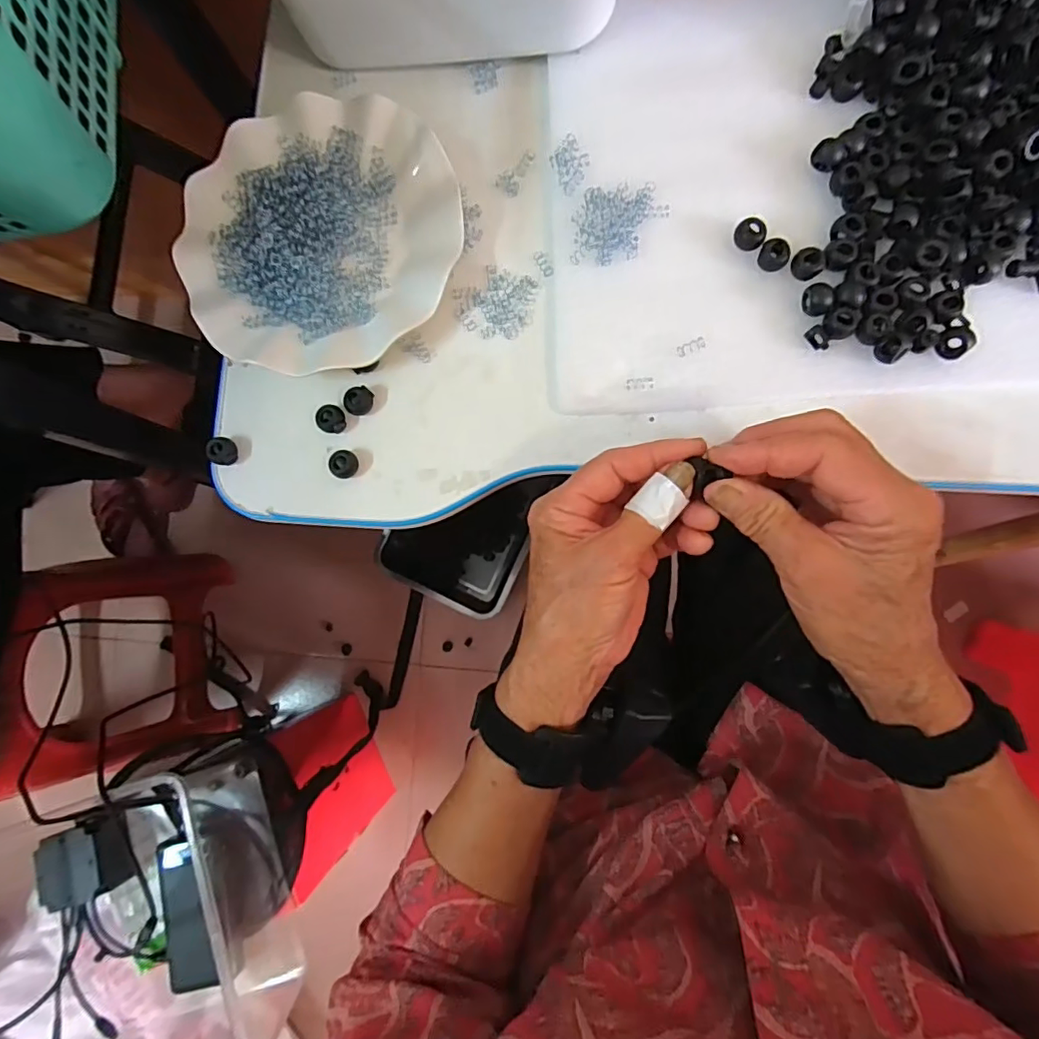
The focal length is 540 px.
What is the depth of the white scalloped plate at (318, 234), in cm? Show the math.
Opposite edges: (173, 244), (464, 244)
Real span ~ 18.9 cm
Apparent span = 464 - 173 = 291 px
Distance from the camera = focal length * real span / apparent span = 540 * 18.9 / 291 = 35.1 cm
